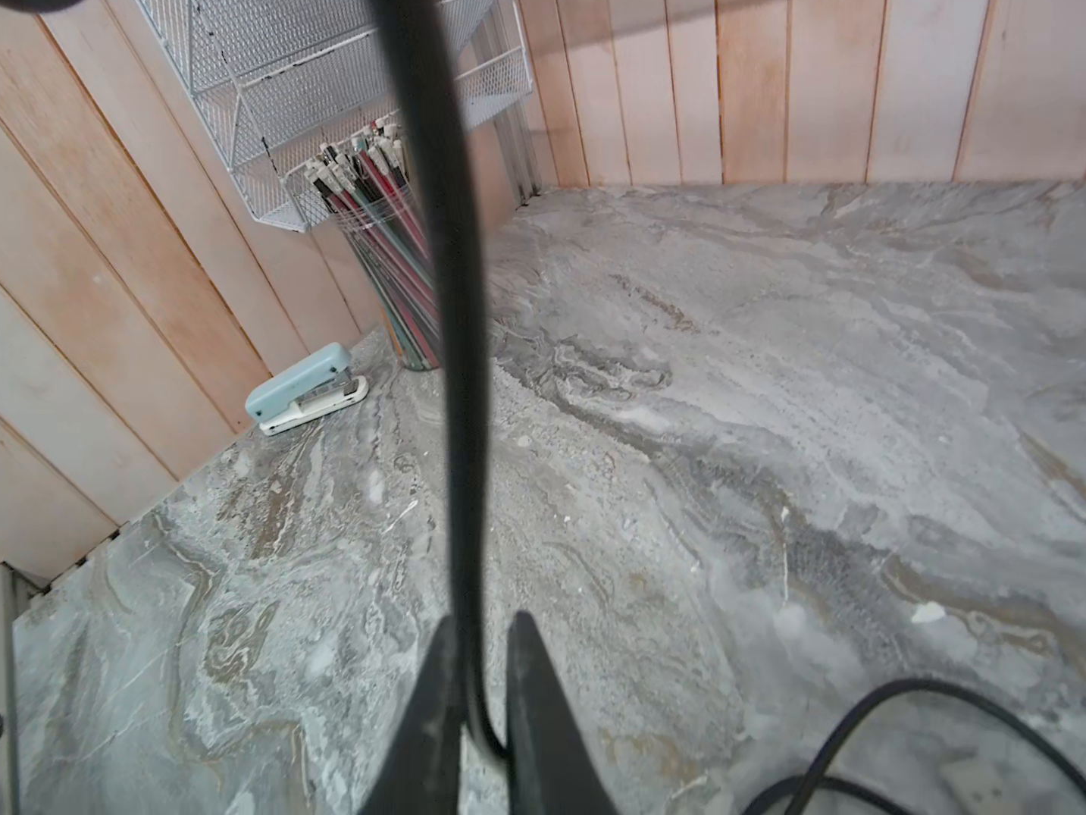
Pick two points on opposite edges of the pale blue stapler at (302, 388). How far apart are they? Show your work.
True size ≈ 4.8 cm
Edge pixels: (290, 368), (319, 416)
Apparent size = √((319 - 290)² + (416 - 368)²) = 56 px
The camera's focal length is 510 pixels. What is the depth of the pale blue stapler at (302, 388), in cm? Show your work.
Depth = focal length · true size / apparent size = 510 · 4.8 / 56 = 43.7 cm
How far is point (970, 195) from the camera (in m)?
0.395
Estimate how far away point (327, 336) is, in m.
0.633
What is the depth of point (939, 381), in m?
0.283
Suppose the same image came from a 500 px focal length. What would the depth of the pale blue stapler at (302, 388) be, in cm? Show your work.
Depth = focal length · true size / apparent size = 500 · 4.8 / 56 = 42.9 cm
